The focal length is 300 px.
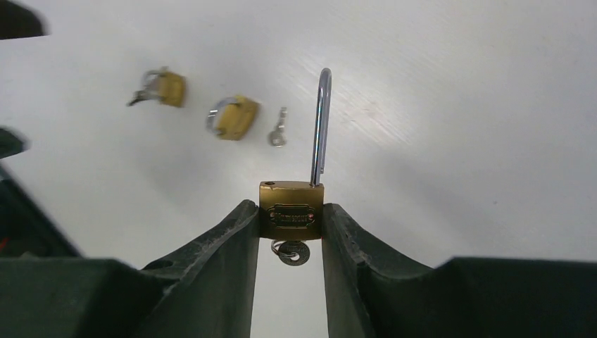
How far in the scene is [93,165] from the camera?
1.312 ft

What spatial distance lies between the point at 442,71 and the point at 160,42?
31.5cm

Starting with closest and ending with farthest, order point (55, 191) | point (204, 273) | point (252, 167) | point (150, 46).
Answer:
point (204, 273) → point (252, 167) → point (150, 46) → point (55, 191)

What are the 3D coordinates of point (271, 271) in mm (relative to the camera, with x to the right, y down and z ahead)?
(-28, 116, 338)

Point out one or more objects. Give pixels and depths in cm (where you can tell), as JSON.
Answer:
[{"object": "padlock", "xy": [291, 210], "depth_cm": 13.9}, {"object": "long shackle", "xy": [322, 127]}, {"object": "loose key", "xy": [278, 130], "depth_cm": 32.6}]

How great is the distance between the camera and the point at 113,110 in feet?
1.265

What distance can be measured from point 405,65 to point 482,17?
0.246 ft

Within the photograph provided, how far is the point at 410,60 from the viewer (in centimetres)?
28.6

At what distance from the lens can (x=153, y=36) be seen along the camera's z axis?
1.193ft

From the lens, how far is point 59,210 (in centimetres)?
42.2

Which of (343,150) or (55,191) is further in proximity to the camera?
(55,191)

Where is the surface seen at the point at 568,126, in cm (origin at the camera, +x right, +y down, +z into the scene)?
(23.1, -3.5, 25.5)

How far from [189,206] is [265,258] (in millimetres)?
112

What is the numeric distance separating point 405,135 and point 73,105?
42.4 cm

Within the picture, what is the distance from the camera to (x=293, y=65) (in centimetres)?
31.8

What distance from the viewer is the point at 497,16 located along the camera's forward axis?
0.869ft

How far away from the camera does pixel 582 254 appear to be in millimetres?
257

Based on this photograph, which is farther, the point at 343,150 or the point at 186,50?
the point at 186,50
